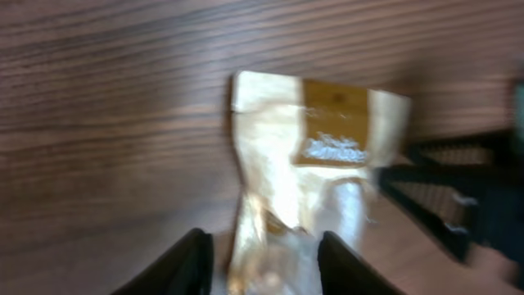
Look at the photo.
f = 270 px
The packet: how do the jaws need to move on all three axes to get there?
4 centimeters right, then 0 centimeters up, then 10 centimeters forward
